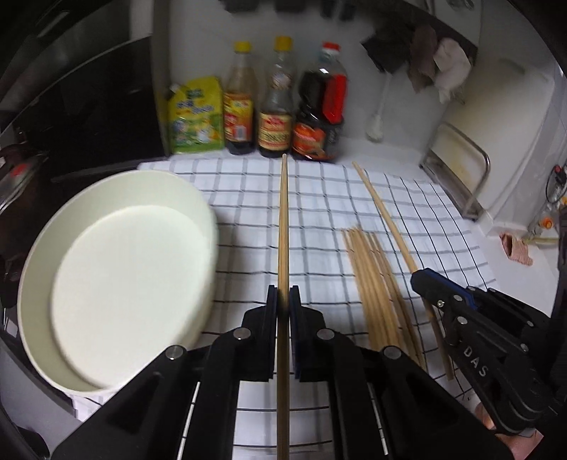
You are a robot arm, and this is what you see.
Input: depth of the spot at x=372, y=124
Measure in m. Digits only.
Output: 0.441
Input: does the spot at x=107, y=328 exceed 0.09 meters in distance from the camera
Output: Yes
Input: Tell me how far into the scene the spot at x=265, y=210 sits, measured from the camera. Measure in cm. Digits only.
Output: 33.0
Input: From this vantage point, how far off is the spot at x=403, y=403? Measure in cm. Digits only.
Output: 4.0
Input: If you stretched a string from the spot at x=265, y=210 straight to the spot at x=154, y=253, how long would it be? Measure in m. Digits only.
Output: 0.174
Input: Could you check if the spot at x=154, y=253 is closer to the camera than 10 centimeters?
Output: No
